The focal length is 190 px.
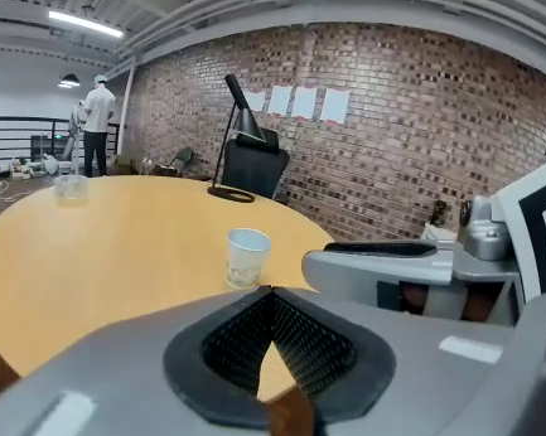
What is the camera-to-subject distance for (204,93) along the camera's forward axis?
7.253 ft

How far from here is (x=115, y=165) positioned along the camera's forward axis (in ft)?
10.56

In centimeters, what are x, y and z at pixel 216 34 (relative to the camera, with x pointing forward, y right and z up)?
(192.4, -81.4, 259.0)

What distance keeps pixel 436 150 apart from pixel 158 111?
401.8 centimetres

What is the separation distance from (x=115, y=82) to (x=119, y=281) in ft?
20.69

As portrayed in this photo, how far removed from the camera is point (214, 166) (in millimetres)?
2307

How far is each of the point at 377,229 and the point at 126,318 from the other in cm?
172.1

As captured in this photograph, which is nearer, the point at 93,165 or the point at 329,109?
the point at 329,109

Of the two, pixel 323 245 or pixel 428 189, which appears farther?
pixel 428 189

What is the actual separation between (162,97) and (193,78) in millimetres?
916

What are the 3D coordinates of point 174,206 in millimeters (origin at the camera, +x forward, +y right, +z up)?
(594, -329, 35)

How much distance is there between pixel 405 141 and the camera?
1285mm

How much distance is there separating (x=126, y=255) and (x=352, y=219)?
1634mm

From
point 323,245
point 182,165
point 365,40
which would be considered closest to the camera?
point 323,245

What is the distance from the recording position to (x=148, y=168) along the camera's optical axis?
9.619 ft

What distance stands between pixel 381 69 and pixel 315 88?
62.2cm

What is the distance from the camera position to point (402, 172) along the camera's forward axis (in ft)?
4.42

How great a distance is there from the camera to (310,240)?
23.29 inches

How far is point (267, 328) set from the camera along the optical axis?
10.6 centimetres

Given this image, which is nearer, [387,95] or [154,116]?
[387,95]

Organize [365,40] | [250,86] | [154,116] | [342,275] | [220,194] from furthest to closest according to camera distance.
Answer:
[154,116], [250,86], [365,40], [220,194], [342,275]

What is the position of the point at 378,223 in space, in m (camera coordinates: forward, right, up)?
(1.518, 0.905, -0.062)

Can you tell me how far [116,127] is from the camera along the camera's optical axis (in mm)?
3360
